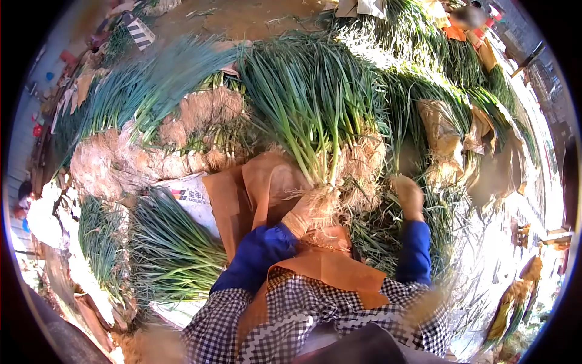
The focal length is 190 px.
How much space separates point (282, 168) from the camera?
519mm

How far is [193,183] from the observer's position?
780mm

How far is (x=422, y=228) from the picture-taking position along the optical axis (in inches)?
15.52

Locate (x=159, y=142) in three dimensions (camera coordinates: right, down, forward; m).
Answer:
(-0.589, -0.185, 0.646)

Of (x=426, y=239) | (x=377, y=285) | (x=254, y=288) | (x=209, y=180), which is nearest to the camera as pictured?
(x=377, y=285)

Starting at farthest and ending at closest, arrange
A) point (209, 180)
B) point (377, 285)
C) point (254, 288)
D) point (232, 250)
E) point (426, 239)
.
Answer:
1. point (209, 180)
2. point (232, 250)
3. point (426, 239)
4. point (254, 288)
5. point (377, 285)

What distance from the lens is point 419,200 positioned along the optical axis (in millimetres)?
434

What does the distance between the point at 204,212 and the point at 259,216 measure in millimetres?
426

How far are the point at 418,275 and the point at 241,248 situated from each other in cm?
44.7

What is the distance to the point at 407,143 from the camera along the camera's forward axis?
858 millimetres

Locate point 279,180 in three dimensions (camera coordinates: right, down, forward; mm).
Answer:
(-37, -11, 503)

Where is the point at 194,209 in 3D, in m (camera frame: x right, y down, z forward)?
(-0.460, 0.115, 0.777)

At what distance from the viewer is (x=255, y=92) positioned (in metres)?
0.667

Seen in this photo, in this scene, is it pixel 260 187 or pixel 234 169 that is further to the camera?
pixel 234 169

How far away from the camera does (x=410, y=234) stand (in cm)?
40.2

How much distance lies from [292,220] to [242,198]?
0.185m

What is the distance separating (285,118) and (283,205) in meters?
0.293

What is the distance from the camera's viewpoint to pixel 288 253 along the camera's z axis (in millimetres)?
415

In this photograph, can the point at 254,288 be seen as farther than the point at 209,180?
No

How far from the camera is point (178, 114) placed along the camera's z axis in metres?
0.585

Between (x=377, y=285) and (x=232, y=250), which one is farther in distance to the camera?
(x=232, y=250)

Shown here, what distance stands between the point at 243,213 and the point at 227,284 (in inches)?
9.00

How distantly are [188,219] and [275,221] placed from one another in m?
0.530
